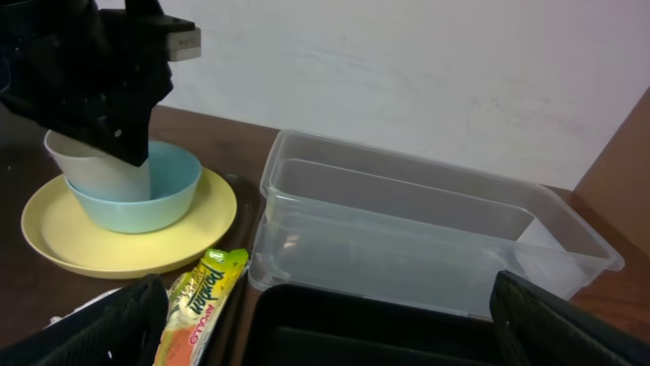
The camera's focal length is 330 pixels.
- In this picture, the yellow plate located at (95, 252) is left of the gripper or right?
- left
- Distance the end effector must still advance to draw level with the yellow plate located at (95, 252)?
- 15.8 centimetres
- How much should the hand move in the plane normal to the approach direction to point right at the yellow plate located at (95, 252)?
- left 19.7 centimetres; down 10.2 centimetres
